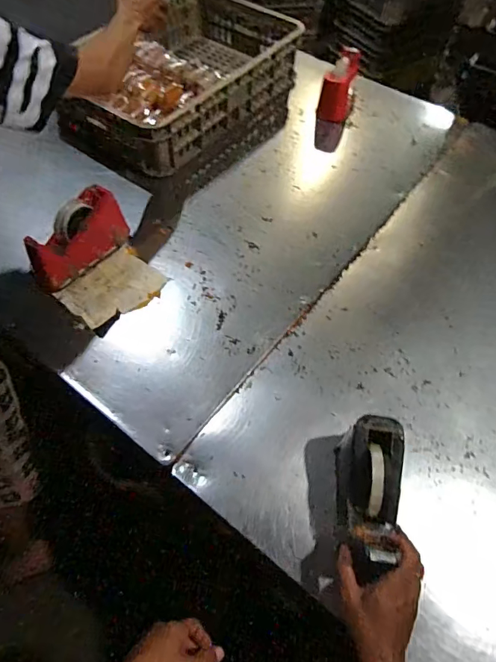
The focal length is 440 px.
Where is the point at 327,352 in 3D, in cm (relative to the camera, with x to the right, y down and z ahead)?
(14.4, 3.8, 81.1)

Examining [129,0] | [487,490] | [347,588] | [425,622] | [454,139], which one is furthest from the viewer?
[454,139]

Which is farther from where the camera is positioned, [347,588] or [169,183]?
[169,183]

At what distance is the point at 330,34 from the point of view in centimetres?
242.5

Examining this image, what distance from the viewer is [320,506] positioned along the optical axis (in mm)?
668

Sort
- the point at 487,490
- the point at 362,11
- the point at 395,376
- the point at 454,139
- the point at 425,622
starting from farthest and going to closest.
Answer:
the point at 362,11, the point at 454,139, the point at 395,376, the point at 487,490, the point at 425,622

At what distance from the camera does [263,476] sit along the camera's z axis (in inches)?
27.47

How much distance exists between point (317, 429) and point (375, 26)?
94.03 inches

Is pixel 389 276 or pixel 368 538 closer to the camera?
pixel 368 538

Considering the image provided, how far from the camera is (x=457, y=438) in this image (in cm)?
72.8

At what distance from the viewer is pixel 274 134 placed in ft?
3.88

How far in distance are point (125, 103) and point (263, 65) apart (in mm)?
362

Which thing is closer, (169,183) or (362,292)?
(362,292)

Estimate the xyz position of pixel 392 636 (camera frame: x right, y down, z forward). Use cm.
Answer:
(16.2, 34.4, 50.4)

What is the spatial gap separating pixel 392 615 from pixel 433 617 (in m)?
0.15

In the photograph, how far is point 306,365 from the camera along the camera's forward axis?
79.9cm

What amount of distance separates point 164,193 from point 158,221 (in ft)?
0.28

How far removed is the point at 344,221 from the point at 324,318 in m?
0.27

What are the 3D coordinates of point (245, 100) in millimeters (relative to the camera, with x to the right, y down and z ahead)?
(-5, -584, 1120)

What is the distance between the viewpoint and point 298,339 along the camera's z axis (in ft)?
2.71

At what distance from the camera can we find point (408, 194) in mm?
1041

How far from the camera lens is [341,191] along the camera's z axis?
40.84 inches

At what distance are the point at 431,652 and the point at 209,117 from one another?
1092 millimetres
